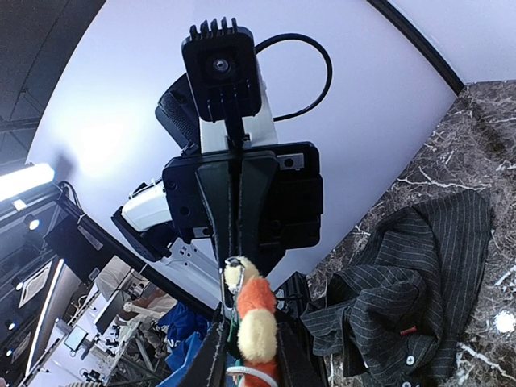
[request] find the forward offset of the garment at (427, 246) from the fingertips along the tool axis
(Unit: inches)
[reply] 9.1 inches.
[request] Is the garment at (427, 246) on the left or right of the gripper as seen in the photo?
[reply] Right.
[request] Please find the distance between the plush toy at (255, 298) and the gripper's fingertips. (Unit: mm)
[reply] 19 millimetres.
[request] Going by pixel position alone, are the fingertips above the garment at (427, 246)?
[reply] No.
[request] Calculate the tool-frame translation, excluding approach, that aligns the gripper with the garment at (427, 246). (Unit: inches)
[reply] Right: 10.7 inches / down: 5.6 inches.
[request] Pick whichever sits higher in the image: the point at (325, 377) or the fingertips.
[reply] The fingertips.
